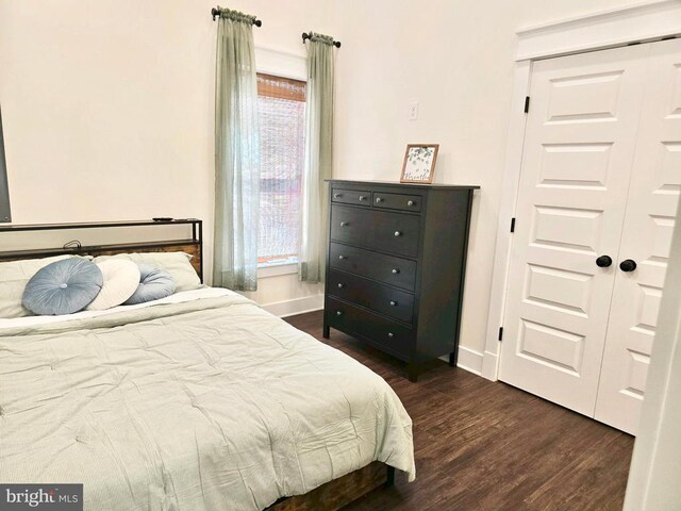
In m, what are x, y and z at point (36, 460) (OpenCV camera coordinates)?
(-0.83, 0.56, 1.21)

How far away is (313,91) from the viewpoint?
3922mm

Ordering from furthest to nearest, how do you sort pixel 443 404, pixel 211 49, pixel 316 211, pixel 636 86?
pixel 316 211 → pixel 211 49 → pixel 443 404 → pixel 636 86

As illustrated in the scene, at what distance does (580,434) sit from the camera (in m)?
2.44

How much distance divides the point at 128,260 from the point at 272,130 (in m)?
1.74

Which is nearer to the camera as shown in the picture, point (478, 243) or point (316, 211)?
point (478, 243)

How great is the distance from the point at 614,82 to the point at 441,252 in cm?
134

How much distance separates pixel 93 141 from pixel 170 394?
7.03 feet

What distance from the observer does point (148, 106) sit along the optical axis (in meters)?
3.16

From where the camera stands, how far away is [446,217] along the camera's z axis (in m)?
2.93

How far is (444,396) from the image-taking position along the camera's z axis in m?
2.81

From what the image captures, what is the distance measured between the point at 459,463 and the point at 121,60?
322cm

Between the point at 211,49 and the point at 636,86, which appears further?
the point at 211,49

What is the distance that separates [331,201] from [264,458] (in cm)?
231

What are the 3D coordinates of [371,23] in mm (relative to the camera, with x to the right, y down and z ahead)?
(264, -1948, 3744)

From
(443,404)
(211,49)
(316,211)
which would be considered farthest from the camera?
(316,211)

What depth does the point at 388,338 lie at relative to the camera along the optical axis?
312 centimetres

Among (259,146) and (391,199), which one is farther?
(259,146)

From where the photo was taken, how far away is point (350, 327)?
345 centimetres

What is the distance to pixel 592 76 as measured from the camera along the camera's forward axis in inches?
96.3

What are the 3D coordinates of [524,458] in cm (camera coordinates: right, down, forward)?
(91, 101, 222)

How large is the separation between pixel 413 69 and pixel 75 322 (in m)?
2.84

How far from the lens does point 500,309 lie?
2975mm
